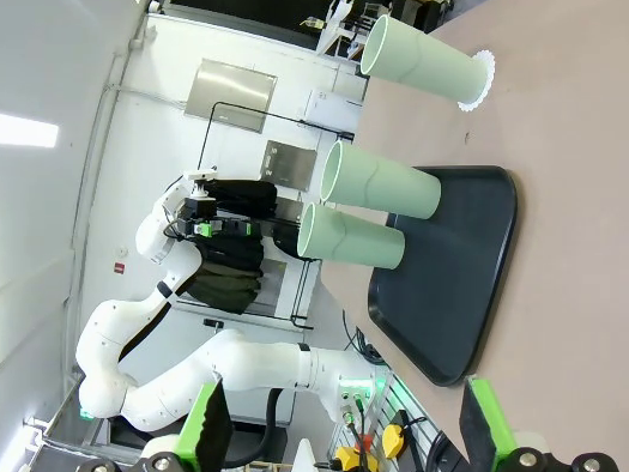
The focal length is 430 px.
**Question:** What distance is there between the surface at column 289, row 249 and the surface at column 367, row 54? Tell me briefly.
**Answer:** approx 373 cm

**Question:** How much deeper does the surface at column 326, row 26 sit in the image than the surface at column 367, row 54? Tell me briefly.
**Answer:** by 284 cm

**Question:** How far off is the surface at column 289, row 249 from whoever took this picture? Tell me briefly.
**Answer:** It's roughly 427 cm from the lens.

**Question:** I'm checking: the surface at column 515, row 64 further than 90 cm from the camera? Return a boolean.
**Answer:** false

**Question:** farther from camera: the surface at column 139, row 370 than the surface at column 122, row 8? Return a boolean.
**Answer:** true

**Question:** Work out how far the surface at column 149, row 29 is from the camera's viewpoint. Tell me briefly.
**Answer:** Close to 400 cm.

